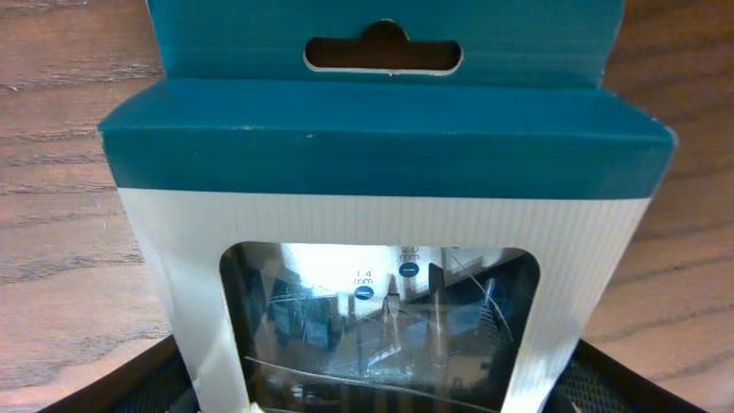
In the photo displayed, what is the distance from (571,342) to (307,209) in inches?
1.96

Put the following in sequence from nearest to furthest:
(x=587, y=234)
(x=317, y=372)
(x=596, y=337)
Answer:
(x=587, y=234) < (x=317, y=372) < (x=596, y=337)

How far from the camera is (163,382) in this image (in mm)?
66

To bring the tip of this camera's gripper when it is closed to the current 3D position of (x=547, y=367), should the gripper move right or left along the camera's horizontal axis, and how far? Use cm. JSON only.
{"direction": "right", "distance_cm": 3.3}

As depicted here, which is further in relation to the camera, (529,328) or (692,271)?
(692,271)

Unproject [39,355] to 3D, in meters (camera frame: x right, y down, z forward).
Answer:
(-0.091, 0.042, 0.103)

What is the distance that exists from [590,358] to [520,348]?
0.048 ft

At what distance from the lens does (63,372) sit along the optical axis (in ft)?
0.35

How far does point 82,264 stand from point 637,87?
0.12 m

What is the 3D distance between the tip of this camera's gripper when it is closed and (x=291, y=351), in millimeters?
28

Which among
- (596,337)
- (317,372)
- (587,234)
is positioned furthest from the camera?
(596,337)

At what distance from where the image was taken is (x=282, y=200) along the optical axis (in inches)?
1.99

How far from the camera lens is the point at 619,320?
9.6cm

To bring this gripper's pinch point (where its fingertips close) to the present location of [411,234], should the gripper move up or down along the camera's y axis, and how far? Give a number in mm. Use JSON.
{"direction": "up", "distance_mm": 31}

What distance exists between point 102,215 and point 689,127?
0.12 metres

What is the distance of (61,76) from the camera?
0.07 meters

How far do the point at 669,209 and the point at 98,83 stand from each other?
0.12 meters

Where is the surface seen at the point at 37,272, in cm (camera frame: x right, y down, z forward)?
(-7.8, 1.6, 8.9)

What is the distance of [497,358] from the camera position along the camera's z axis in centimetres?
6.9

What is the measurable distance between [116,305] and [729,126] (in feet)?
0.46

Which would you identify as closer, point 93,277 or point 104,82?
point 104,82

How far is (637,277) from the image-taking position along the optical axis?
0.09m

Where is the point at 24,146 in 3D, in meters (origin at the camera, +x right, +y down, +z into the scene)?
(-0.067, -0.012, 0.073)

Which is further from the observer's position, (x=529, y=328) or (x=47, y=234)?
(x=47, y=234)

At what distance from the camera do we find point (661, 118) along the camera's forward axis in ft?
0.23

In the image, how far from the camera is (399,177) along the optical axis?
0.05 meters

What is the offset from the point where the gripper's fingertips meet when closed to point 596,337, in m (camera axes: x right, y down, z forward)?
(0.063, 0.001, 0.004)
